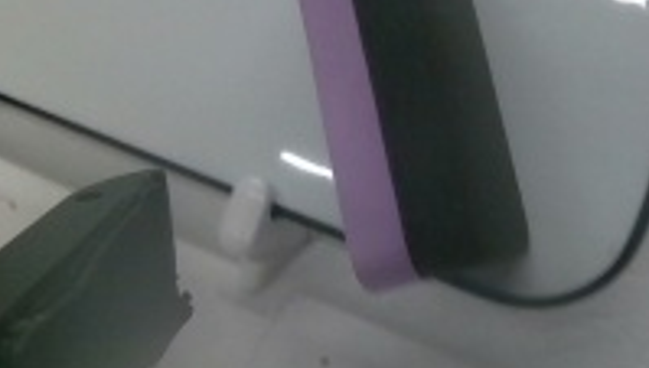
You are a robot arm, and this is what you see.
Tell me the distance between the camera and the surface at <474, 115>. Use millimeters.
=> 154 millimeters
Compare the depth of the surface at <357, 17> and the surface at <608, 170>; which is closer to the camera?
=> the surface at <357, 17>
Looking at this photo, what's the depth of the surface at <89, 213> (millimeters)?
=> 85 millimeters
How much farther into the scene does the surface at <288, 353> lie than the surface at <595, 8> (millimeters)?
=> 36 millimeters
How far is the surface at <608, 170> to the surface at <357, 17> (millimeters)?
=> 73 millimeters
